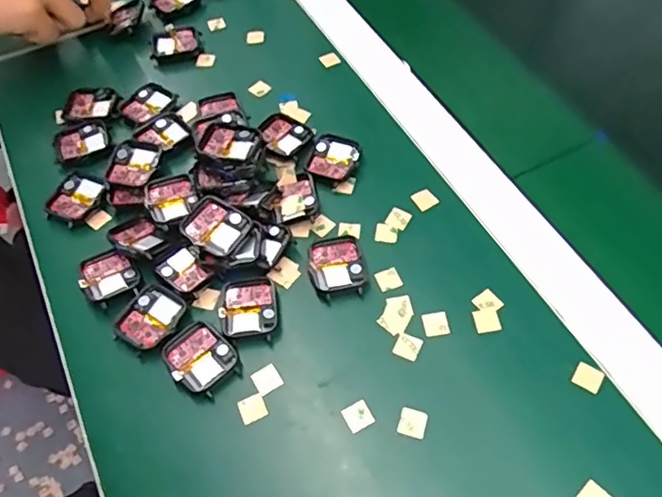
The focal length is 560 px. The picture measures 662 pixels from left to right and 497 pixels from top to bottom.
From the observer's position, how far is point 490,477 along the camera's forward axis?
312 mm

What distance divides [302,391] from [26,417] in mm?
966

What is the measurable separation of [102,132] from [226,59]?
13.5cm

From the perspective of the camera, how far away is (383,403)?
342mm

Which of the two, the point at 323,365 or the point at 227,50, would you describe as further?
the point at 227,50

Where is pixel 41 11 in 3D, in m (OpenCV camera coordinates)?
(-0.244, -0.199, 0.486)

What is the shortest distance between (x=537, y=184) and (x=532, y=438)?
205mm

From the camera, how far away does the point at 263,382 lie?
35.3 cm

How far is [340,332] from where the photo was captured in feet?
1.212

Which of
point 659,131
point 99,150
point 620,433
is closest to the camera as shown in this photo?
point 620,433

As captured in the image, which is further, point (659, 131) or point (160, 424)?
point (659, 131)

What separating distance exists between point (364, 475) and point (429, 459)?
3.9 centimetres

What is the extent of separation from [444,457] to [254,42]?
404mm

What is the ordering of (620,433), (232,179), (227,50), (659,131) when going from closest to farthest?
1. (620,433)
2. (232,179)
3. (227,50)
4. (659,131)

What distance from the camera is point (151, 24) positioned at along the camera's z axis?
561 mm

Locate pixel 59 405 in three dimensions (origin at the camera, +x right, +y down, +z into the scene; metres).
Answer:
(-0.531, 0.308, 1.101)

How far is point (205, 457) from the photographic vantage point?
1.096 ft

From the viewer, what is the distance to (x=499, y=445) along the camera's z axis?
0.323 m

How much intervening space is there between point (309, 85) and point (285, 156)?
0.280ft

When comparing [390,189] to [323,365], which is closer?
[323,365]

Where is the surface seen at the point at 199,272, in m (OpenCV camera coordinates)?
(-0.091, 0.017, 0.394)

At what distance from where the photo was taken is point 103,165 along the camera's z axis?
450 mm

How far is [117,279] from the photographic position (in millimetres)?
393
